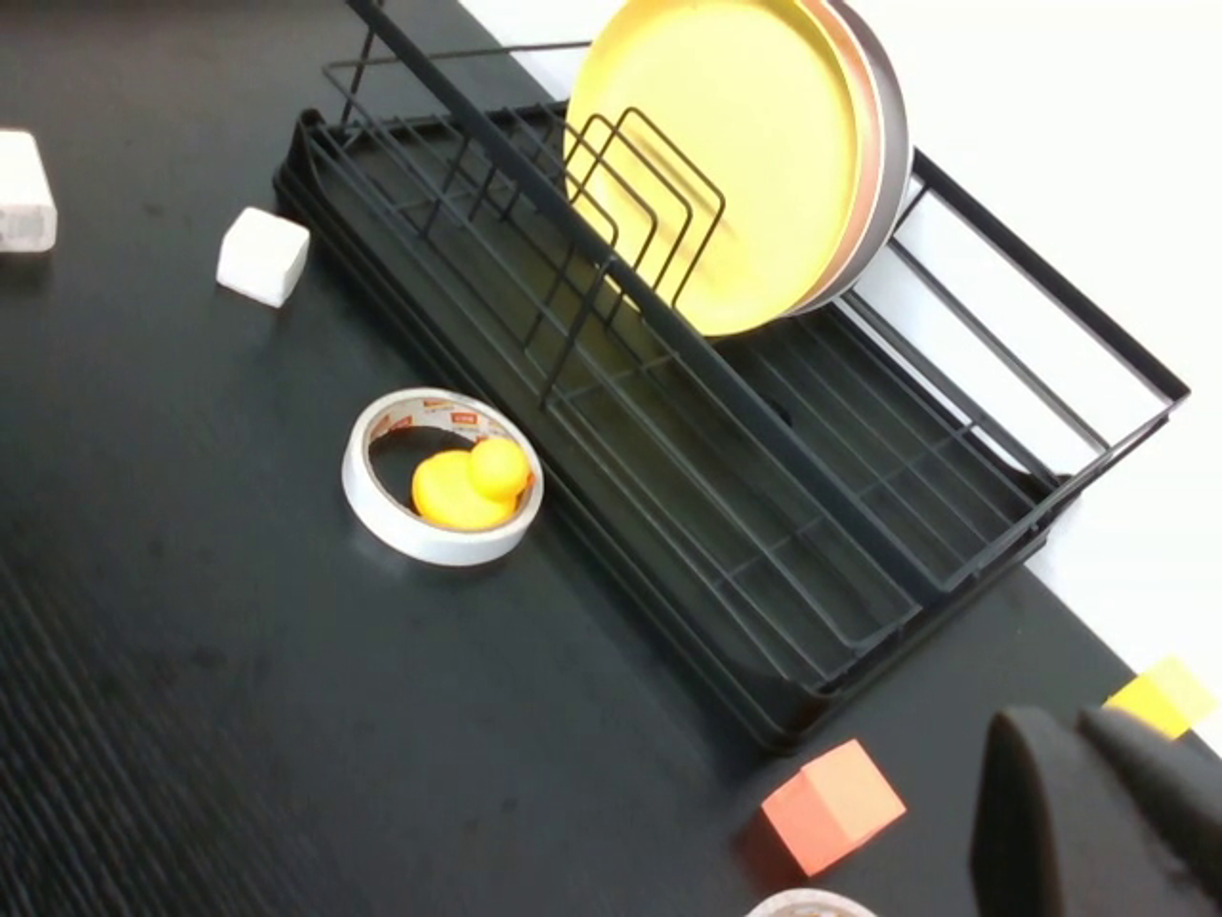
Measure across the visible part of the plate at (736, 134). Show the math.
True size ≈ 17.1 cm
Edges: (568, 168), (860, 168)
Size in the image = 860 − 568 = 292 px
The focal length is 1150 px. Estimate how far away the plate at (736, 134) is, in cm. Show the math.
Depth = focal length × true size ÷ size in the image = 1150 × 17.1 ÷ 292 = 67.3 cm
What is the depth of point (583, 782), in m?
0.487
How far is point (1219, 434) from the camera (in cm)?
64.9
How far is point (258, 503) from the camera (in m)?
0.505
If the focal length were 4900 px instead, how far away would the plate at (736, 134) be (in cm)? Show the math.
Depth = focal length × true size ÷ size in the image = 4900 × 17.1 ÷ 292 = 287.0 cm
